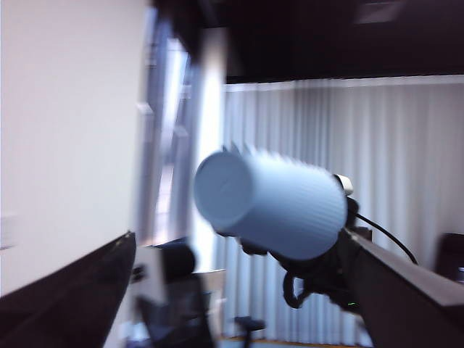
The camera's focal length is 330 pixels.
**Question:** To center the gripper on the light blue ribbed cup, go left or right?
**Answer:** Right.

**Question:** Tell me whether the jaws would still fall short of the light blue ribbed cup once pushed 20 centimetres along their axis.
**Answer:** No.

